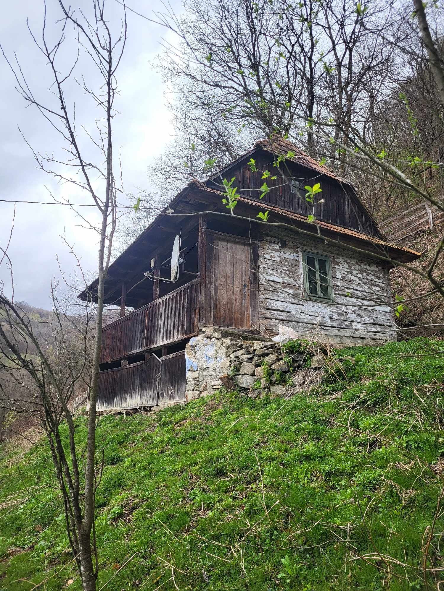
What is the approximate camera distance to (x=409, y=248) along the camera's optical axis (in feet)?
48.0

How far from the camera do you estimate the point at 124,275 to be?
1347cm

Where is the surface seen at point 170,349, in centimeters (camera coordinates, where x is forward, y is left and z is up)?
(1079, 145, -150)

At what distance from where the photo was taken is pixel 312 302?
1013 centimetres

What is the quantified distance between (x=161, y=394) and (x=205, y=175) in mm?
10365

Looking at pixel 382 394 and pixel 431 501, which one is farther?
pixel 382 394

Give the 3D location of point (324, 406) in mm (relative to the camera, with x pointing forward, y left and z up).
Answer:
(5512, -1465, -1579)

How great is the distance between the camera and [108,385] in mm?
13312

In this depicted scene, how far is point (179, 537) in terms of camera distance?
3.69 meters

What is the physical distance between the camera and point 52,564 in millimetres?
4246

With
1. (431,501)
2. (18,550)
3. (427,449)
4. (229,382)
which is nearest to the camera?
(431,501)

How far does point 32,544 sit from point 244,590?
3.35 meters

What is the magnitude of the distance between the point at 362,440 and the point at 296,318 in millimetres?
5781

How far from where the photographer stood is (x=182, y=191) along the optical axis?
791 centimetres

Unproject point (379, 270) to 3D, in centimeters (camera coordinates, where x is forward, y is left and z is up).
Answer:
(1231, -500, 80)

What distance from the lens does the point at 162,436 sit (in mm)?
6812

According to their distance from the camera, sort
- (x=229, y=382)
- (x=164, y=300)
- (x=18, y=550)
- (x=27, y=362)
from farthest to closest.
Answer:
1. (x=164, y=300)
2. (x=229, y=382)
3. (x=18, y=550)
4. (x=27, y=362)

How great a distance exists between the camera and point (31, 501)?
6.14 metres

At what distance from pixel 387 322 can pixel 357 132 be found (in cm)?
1107

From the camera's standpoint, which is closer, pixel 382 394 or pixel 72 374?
pixel 72 374

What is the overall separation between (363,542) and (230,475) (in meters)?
1.95

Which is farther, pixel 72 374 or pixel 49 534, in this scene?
pixel 49 534

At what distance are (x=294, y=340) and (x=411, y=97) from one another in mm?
4644
